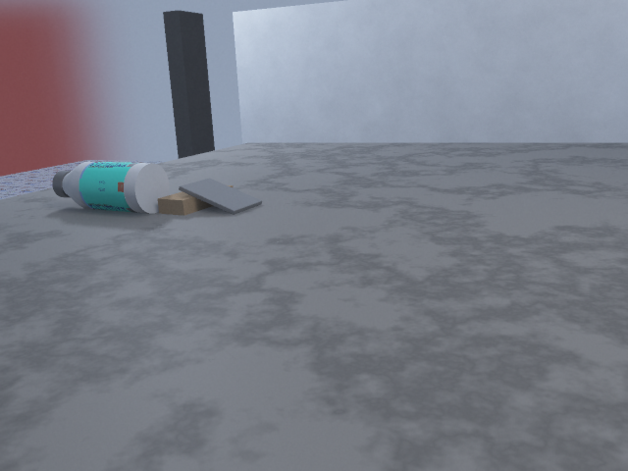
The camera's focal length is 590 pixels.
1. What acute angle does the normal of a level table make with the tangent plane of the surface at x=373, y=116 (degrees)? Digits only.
0
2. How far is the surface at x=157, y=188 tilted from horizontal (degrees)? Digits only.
90
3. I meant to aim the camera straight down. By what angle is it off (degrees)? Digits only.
75
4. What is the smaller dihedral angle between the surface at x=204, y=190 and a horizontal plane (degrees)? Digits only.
18
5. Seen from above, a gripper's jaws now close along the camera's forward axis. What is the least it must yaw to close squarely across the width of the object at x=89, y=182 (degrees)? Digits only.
26
